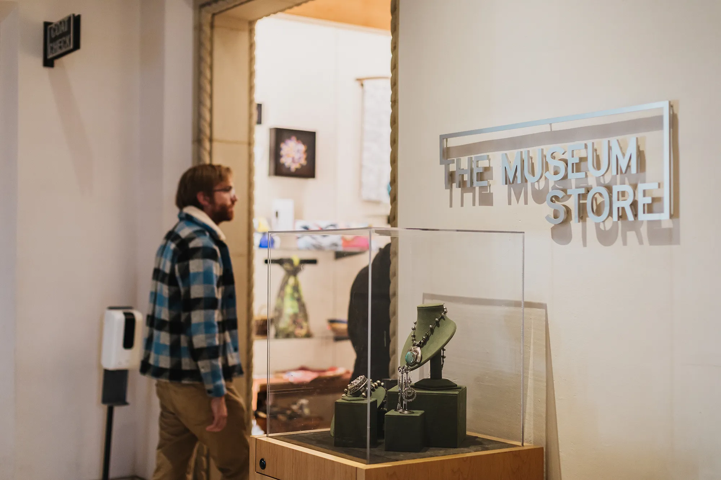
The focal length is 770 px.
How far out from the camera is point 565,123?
6.54ft

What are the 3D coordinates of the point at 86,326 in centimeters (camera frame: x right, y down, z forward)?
(-133, 42, 376)

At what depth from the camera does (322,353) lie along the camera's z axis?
206 centimetres

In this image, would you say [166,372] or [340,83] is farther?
[340,83]

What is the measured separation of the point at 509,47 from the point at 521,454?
111cm

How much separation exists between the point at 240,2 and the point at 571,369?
229cm

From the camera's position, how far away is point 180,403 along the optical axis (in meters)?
3.04

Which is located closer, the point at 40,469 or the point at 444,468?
the point at 444,468

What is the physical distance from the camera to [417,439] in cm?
183

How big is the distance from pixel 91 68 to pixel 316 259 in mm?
2303

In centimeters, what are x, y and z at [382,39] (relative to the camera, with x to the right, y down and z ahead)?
(14, -132, 508)

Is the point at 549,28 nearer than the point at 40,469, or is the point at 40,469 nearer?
the point at 549,28

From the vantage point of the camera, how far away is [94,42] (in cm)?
380

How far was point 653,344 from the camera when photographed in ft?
5.87

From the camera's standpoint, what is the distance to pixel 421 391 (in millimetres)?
1878

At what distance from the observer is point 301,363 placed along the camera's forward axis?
208 cm

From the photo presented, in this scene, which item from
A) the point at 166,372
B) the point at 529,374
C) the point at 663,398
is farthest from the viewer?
the point at 166,372

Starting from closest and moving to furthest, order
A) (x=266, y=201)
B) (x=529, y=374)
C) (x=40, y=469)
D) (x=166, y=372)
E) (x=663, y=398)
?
(x=663, y=398)
(x=529, y=374)
(x=166, y=372)
(x=40, y=469)
(x=266, y=201)

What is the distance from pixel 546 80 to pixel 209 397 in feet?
5.93

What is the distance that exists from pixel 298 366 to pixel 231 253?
5.60 feet

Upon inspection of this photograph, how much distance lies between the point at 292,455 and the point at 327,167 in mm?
3102

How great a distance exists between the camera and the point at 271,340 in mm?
2123

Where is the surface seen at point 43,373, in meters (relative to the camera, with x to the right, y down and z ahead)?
(-1.49, 0.63, 3.64)
